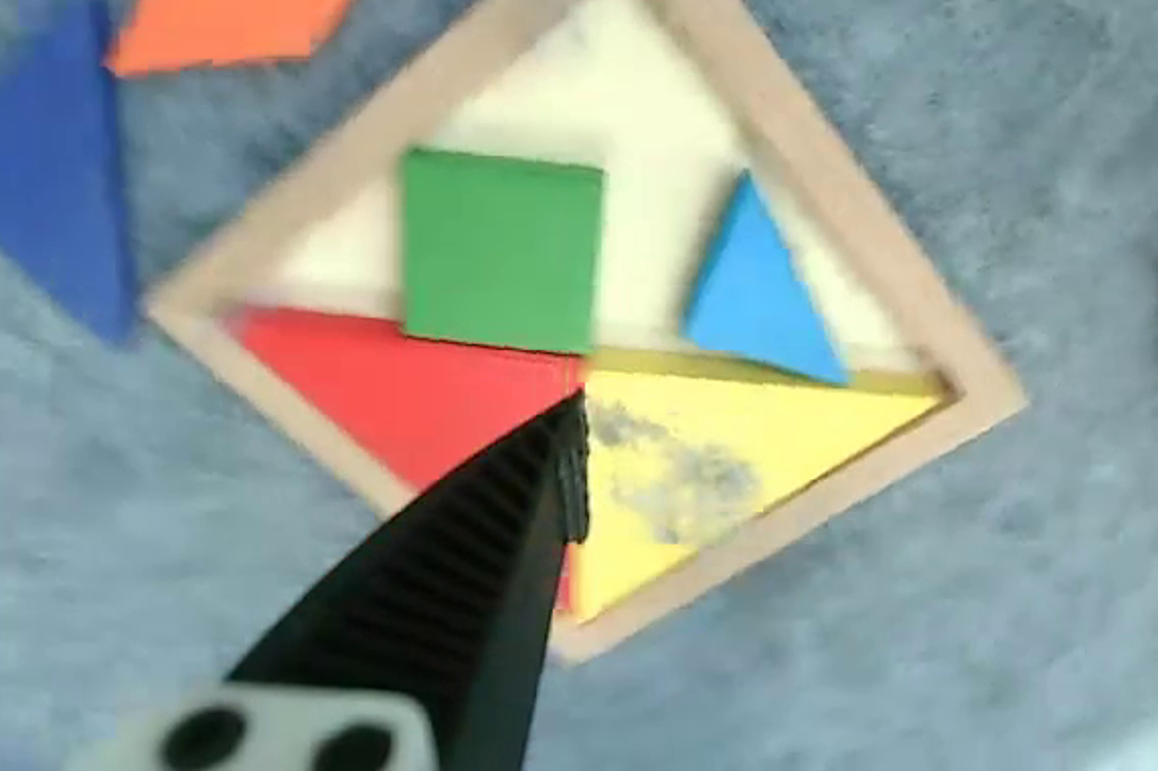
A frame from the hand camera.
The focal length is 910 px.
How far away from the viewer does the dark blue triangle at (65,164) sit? 0.160m
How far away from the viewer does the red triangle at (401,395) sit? 0.179m
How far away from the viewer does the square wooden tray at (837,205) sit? 0.162m
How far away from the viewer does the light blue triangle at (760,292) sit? 0.167m
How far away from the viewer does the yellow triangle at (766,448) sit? 0.183m
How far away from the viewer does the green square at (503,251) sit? 0.165m
